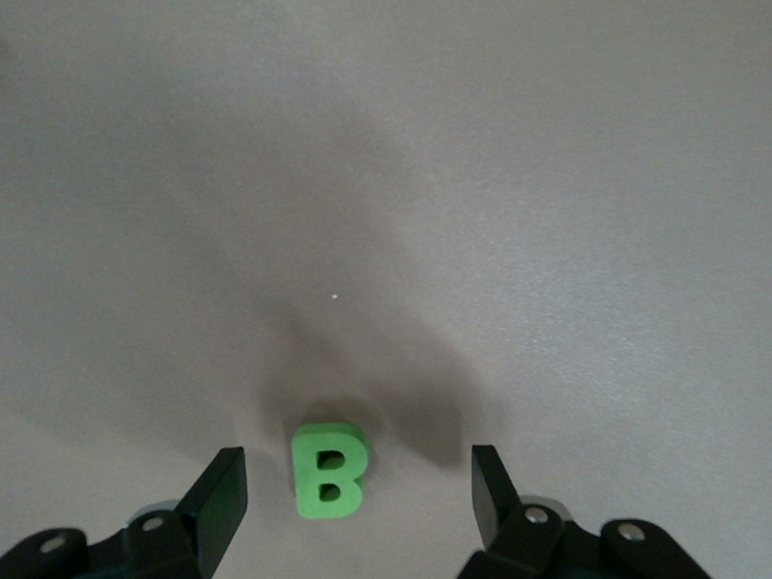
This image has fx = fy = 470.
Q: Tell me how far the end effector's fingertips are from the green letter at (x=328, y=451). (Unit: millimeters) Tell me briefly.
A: The gap between the jaw tips and the green letter at (x=328, y=451) is about 11mm.
